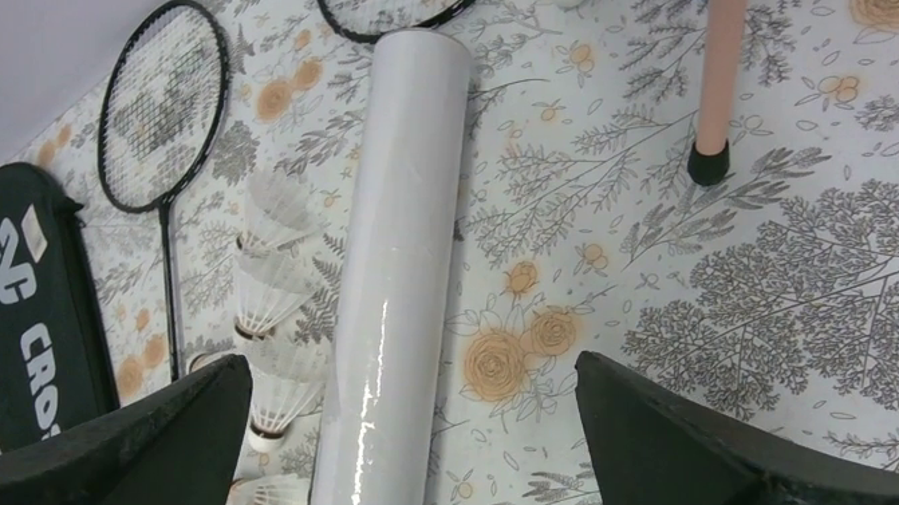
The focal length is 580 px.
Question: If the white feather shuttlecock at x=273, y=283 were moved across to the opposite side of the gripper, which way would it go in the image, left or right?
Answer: right

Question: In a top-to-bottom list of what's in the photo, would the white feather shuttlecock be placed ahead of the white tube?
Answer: yes

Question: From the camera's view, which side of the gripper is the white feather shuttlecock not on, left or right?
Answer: right

